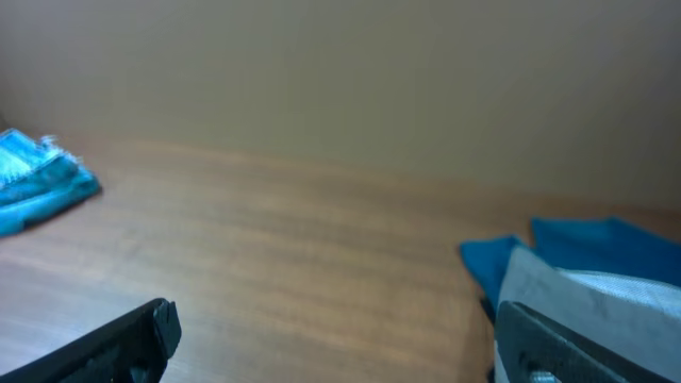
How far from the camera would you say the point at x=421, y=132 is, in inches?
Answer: 23.4 in.
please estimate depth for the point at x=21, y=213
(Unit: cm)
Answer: 48.1 cm.
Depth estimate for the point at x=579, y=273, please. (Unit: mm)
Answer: 397 mm.
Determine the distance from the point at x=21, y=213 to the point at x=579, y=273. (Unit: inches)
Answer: 28.9 in.
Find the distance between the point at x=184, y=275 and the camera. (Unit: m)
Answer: 0.418 m.
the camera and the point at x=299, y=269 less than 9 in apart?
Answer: No.
